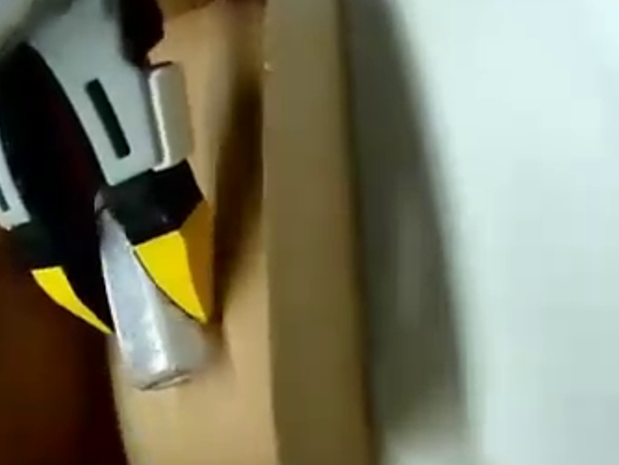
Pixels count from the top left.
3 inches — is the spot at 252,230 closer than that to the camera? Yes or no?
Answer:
No
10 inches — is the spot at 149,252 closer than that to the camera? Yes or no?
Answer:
Yes
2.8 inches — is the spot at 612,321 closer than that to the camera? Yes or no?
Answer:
No
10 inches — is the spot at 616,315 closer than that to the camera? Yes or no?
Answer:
Yes
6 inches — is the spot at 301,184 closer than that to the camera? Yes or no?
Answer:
Yes
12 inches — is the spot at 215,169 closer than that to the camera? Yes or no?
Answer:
Yes
